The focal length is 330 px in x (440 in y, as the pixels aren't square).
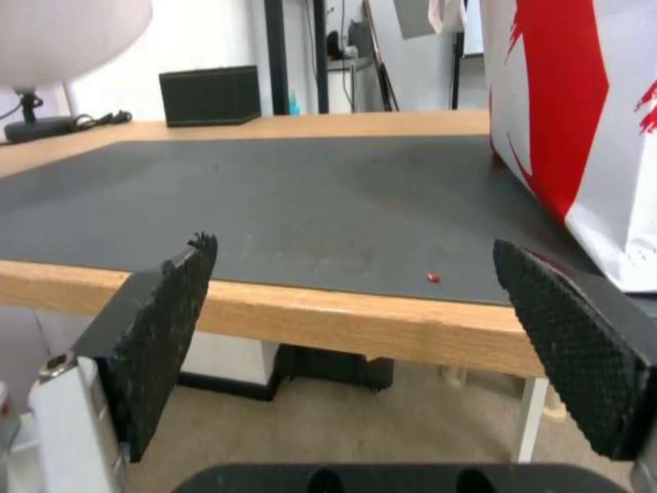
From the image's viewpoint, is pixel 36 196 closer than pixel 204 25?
Yes

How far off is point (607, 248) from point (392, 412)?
102.3 centimetres

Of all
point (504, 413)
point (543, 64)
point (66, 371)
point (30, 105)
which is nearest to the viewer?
point (66, 371)

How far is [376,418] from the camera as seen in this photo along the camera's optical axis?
3.654 ft

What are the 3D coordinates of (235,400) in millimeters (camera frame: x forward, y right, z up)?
(1214, -345, -430)

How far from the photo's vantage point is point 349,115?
0.800 meters

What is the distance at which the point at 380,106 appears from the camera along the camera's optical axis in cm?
298.3

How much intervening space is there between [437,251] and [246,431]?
1041 mm

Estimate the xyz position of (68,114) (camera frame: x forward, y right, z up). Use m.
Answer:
(1.015, -0.804, 0.300)

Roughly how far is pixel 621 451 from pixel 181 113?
889 millimetres

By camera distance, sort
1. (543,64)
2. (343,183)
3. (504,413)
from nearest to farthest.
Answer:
(543,64) < (343,183) < (504,413)

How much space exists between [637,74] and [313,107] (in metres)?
1.530

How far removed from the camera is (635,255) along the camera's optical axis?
192 millimetres

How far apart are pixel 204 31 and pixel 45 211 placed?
24.08 inches

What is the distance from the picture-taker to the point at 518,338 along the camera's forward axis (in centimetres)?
19.6

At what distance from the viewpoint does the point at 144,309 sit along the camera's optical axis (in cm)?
8.3

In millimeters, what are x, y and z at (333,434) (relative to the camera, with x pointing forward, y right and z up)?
(1081, 12, -465)

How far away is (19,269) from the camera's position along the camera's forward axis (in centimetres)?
29.4

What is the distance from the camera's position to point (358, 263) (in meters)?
0.257

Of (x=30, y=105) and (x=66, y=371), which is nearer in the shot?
(x=66, y=371)

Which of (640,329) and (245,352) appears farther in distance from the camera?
(245,352)

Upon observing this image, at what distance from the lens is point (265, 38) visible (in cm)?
108.2

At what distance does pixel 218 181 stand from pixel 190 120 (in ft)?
1.479
